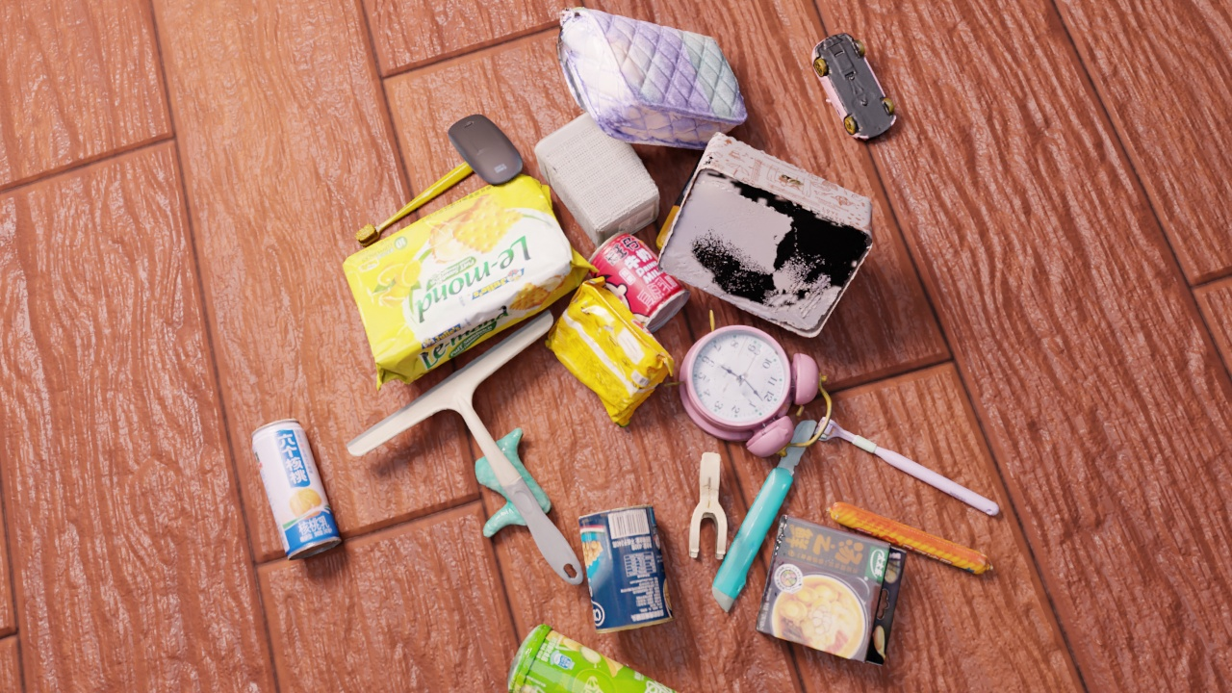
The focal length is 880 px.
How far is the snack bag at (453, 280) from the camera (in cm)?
90.6
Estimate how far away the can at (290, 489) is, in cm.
89.2
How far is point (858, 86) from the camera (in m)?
0.944
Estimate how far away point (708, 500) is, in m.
0.835
